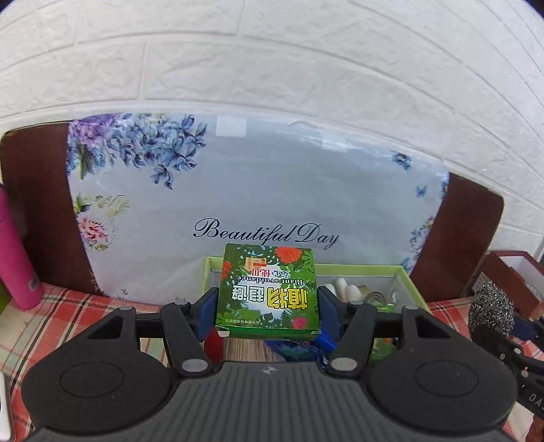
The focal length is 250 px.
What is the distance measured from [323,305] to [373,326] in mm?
50

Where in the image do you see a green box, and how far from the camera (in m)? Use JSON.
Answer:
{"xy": [269, 292], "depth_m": 0.140}

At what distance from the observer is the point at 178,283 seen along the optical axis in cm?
31.9

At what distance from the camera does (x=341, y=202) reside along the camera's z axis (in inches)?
11.11

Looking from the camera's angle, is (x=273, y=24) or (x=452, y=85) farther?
(x=452, y=85)

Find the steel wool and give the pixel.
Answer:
[491, 311]

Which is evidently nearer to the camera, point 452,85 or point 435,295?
point 452,85

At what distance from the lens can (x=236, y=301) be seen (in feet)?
0.447

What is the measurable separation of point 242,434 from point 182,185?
0.244 metres

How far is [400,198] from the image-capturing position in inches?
11.35

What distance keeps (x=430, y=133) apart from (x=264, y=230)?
259 mm

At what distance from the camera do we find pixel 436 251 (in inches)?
13.66

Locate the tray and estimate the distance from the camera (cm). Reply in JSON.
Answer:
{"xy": [367, 270], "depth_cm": 33.4}

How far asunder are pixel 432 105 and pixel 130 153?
1.210 feet

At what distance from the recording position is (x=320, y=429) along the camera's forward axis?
39mm

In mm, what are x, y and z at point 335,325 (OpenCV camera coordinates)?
(30, 43, 105)

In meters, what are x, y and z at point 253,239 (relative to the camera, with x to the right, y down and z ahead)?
(-0.017, 0.011, 0.294)

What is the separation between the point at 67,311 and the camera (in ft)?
0.882

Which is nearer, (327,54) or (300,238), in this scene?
(327,54)

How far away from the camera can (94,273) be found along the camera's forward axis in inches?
11.64
